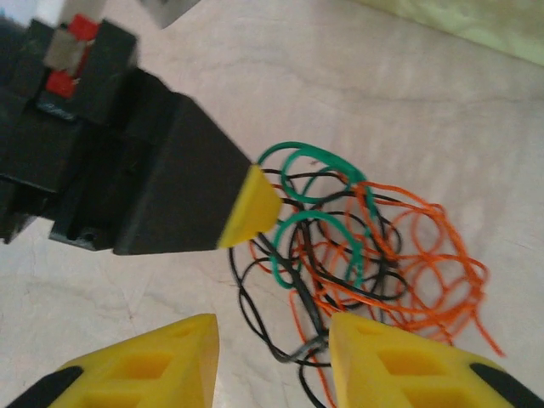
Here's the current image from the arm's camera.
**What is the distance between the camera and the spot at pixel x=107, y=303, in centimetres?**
23

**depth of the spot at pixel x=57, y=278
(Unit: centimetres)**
27

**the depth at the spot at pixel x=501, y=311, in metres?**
0.15

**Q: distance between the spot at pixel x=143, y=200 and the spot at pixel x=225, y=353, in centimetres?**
12

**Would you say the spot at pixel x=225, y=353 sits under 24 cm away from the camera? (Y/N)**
Y.

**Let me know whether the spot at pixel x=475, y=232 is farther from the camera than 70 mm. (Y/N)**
Y.

